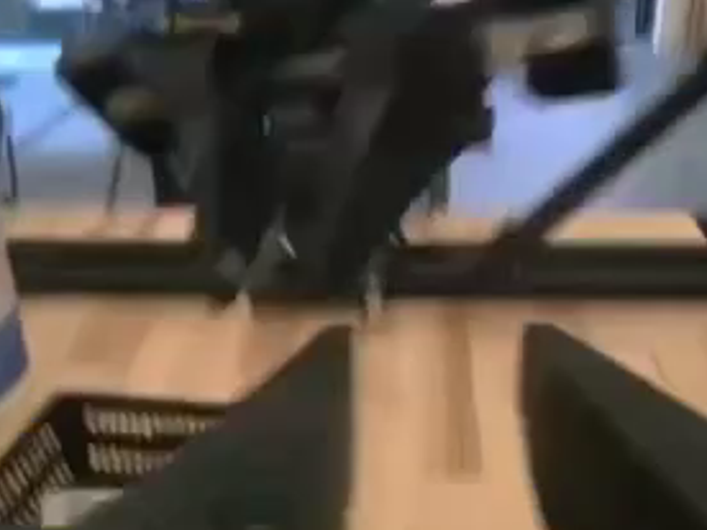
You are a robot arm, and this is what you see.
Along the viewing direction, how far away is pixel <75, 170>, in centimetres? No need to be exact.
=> 351
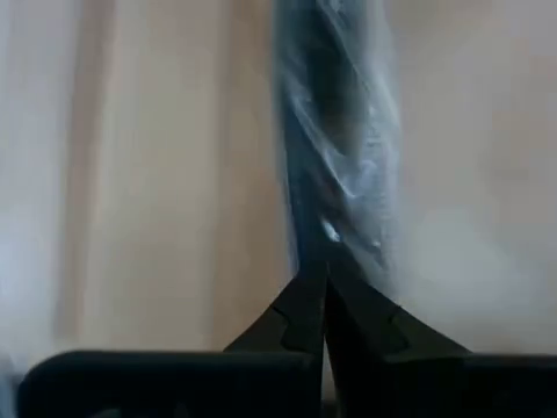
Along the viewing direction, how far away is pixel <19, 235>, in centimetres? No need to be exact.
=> 13
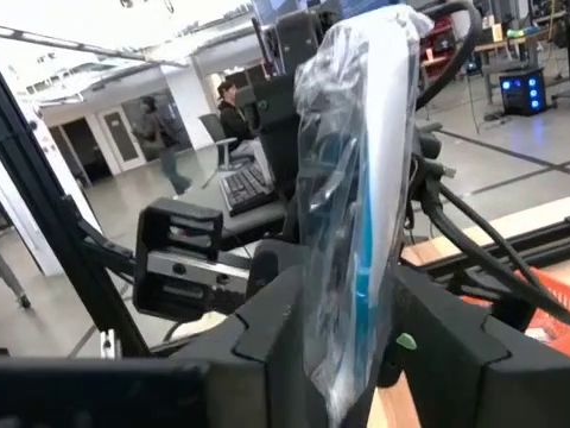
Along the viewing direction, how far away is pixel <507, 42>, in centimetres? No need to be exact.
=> 403
